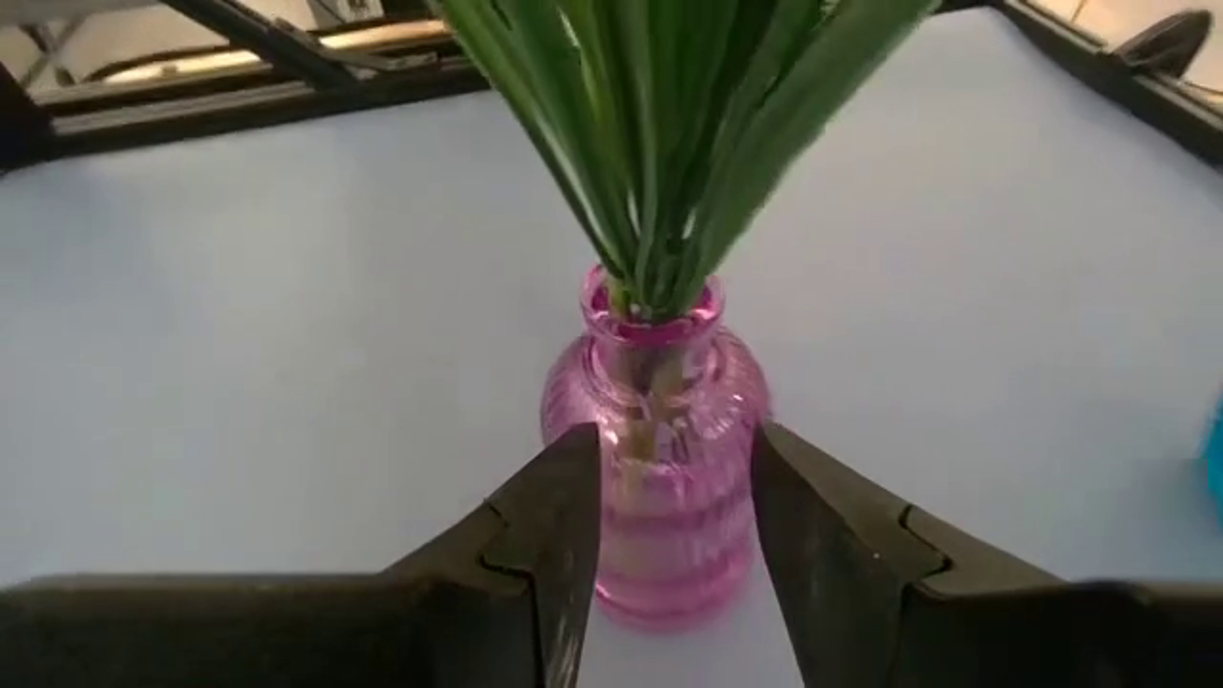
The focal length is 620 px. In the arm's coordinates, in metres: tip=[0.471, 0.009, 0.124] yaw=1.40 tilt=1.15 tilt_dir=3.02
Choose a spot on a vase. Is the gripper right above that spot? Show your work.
Vase: at (664, 381)
Where the gripper would land: (691, 678)
Offset right in the image ≈ -0.002 m
Offset up in the image ≈ 0.016 m
Image right, in the arm's axes = (cos(yaw), sin(yaw)) = (cos(1.40), sin(1.40)) = (0.170, 0.985)
Image up, in the arm's axes = (-sin(yaw), cos(yaw)) = (-0.985, 0.170)
Move = offset right * image right + offset up * image up = -0.002 * (0.170, 0.985) + 0.016 * (-0.985, 0.170) = (-0.016, 0.001) m
New position = tip + move = (0.471, 0.009) + (-0.016, 0.001) = (0.455, 0.010) m
Distance to move = sqrt((-0.016)^2 + 0.001^2) = 0.016 m
Lined up (within 0.02 m)? 0.016 < 0.02, so yes
